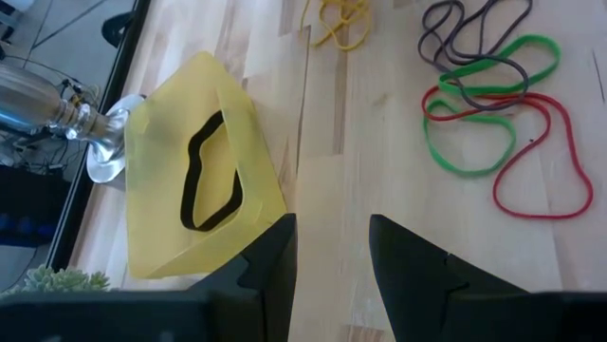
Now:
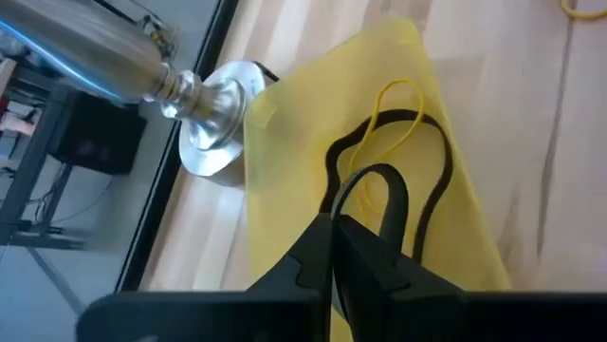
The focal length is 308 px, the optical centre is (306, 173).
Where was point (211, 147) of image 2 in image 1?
[110, 159]
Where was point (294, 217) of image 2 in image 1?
[168, 190]
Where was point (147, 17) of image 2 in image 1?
[66, 81]
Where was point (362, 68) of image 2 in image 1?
[197, 86]
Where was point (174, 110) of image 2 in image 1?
[75, 133]
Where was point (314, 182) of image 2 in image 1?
[183, 167]
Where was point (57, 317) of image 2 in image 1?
out of view
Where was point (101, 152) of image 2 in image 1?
[21, 223]
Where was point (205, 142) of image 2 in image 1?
[104, 155]
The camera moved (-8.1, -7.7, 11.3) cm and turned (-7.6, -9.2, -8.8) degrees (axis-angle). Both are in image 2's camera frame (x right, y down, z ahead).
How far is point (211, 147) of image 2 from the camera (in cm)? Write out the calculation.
Same point in image 1: (110, 159)
Lens distortion: small
With the camera's turn undone = (110, 159) rotated by (7.6, 9.2, 8.8) degrees = (177, 96)
Parallax in y = 96 - 147 = -51 px
Pixels from centre = 96 - 173 = -77 px
Depth = (focal length * move down - pixels from centre * move ahead) / parallax = (308 * (-7.7) - (-77) * 11.3) / (-51) = (-2371.6 - (-870.1)) / (-51) = -1501.5 / (-51) = 29.4 cm
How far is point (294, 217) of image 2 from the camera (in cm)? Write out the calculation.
Same point in image 1: (168, 190)
Lens distortion: small
With the camera's turn undone = (168, 190) rotated by (7.6, 9.2, 8.8) degrees = (225, 133)
Parallax in y = 133 - 217 = -84 px
Pixels from centre = 133 - 173 = -40 px
Depth = (focal length * move down - pixels from centre * move ahead) / parallax = (308 * (-7.7) - (-40) * 11.3) / (-84) = (-2371.6 - (-452)) / (-84) = -1919.6 / (-84) = 22.9 cm
